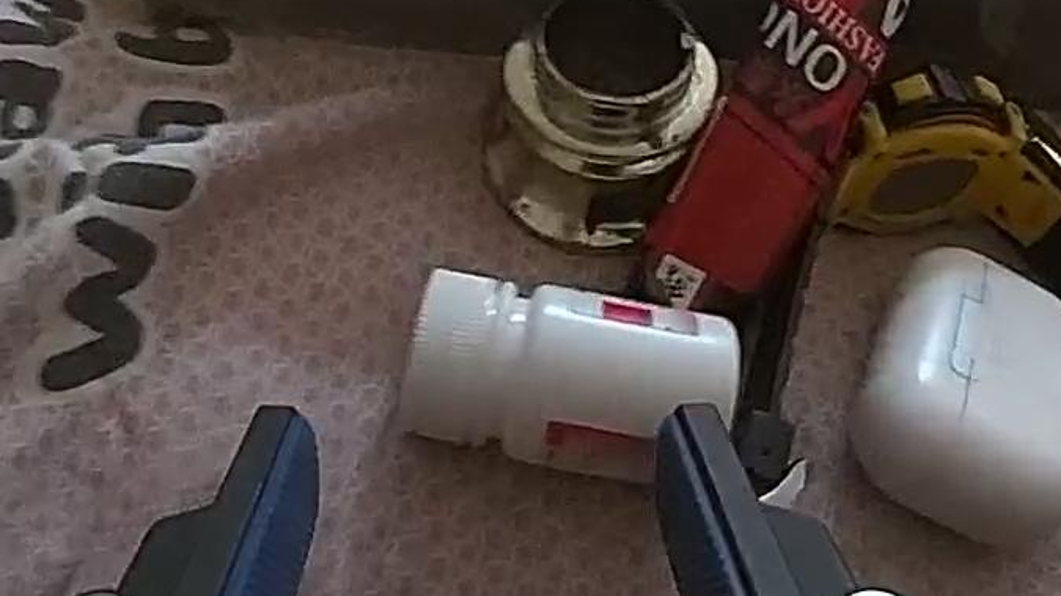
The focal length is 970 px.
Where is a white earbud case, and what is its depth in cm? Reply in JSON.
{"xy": [976, 398], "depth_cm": 13.7}
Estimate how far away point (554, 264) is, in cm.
16.4
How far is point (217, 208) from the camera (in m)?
0.145
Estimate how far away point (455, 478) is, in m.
0.140
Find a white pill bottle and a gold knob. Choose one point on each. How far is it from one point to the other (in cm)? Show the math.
White pill bottle: at (583, 367), depth ~ 13.2 cm
Gold knob: at (607, 123), depth ~ 15.5 cm
Difference in the image plane ~ 3.6 cm
Depth difference = 15.5 - 13.2 = 2.3 cm
Total distance = sqrt(difference in the image plane**2 + depth difference**2) = sqrt(3.6**2 + 2.3**2) = 4.3 cm
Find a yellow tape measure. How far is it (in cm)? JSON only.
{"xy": [937, 154], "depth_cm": 16.8}
